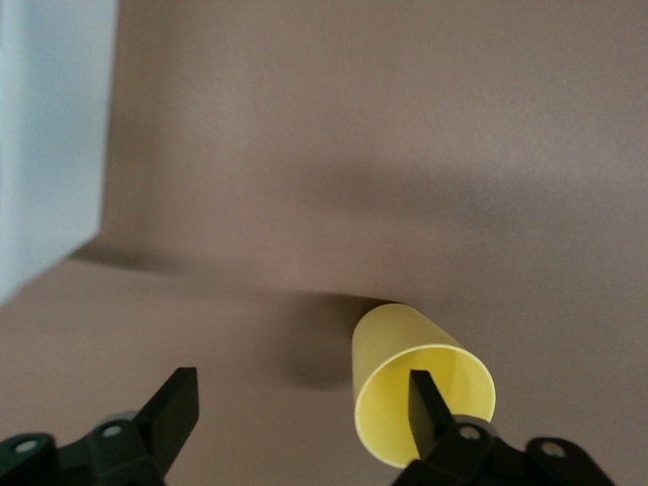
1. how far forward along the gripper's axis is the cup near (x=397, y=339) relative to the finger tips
5.6 cm
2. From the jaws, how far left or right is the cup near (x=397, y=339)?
right: 4.9 cm
